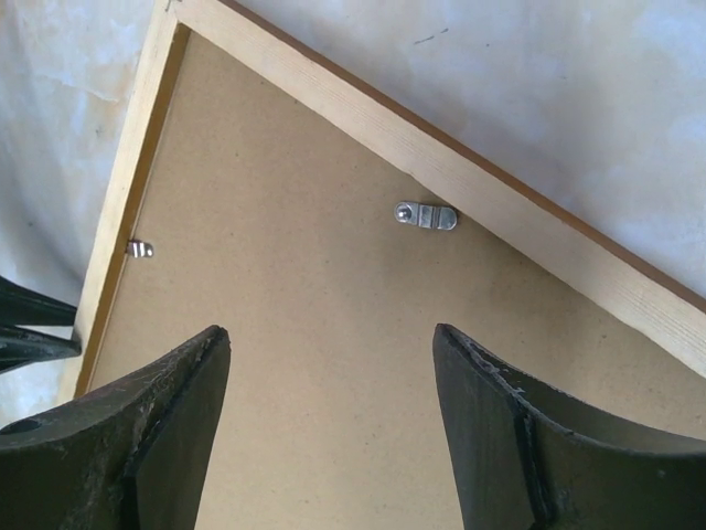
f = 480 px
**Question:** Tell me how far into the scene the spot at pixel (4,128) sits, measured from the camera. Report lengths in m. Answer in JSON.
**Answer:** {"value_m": 0.293}

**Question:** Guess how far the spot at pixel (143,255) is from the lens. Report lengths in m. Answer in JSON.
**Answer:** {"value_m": 0.248}

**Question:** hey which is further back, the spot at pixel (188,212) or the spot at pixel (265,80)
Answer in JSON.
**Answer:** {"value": "spot at pixel (188,212)"}

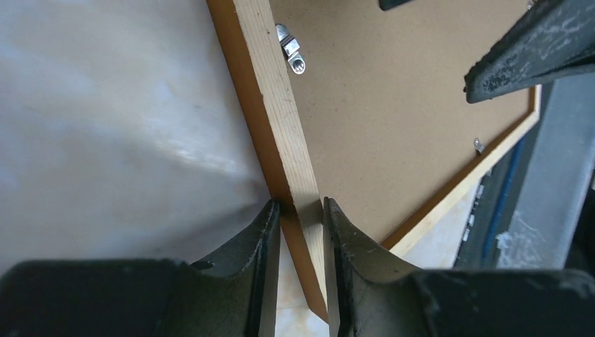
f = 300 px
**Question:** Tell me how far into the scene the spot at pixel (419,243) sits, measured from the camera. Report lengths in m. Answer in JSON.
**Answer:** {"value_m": 0.259}

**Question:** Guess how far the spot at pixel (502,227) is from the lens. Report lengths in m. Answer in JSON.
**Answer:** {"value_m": 0.374}

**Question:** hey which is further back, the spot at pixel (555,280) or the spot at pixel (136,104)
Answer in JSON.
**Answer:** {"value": "spot at pixel (136,104)"}

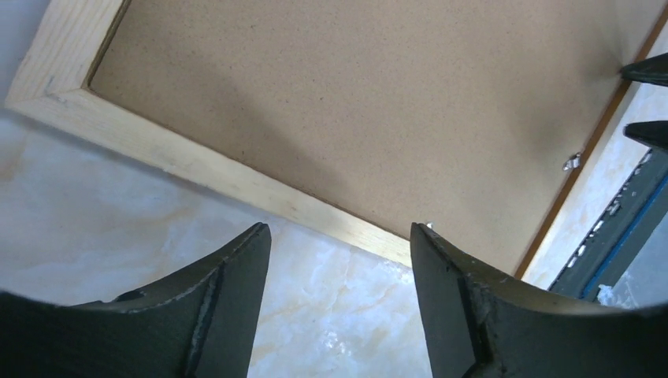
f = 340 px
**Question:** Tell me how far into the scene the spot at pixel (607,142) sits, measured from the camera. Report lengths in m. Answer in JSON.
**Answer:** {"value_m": 0.296}

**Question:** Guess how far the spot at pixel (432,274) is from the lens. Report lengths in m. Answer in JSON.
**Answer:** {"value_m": 0.117}

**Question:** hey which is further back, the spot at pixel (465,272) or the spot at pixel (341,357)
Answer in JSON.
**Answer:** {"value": "spot at pixel (341,357)"}

